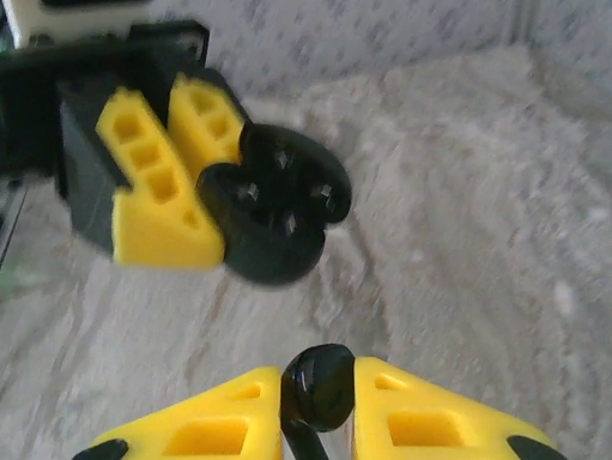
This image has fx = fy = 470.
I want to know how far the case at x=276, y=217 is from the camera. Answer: 15 cm
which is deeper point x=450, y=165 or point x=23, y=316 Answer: point x=450, y=165
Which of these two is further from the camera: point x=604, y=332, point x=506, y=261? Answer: point x=506, y=261
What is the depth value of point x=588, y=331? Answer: 33 cm
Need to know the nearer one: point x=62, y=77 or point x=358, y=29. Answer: point x=62, y=77
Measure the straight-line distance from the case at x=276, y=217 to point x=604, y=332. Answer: 29 cm
